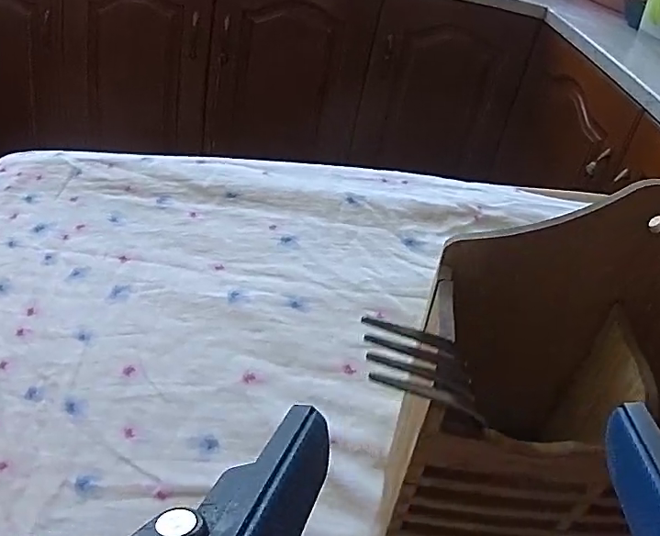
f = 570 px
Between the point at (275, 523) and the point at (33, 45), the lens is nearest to the point at (275, 523).
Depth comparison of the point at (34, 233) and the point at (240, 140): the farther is the point at (240, 140).
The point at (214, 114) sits 1.25 m from the camera.
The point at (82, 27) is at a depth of 1.09 m.
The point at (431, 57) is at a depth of 1.18 m.
